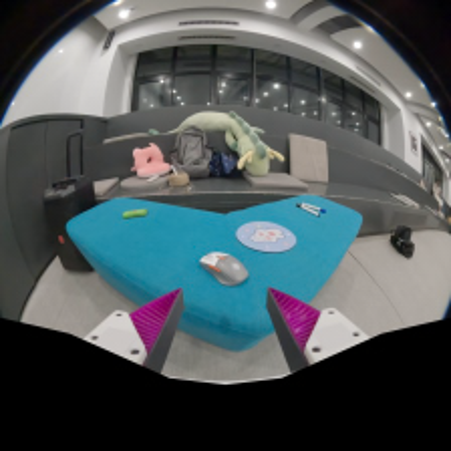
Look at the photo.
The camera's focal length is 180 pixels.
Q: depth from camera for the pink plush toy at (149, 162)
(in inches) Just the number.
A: 54.0
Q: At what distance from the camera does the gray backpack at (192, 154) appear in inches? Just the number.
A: 52.3
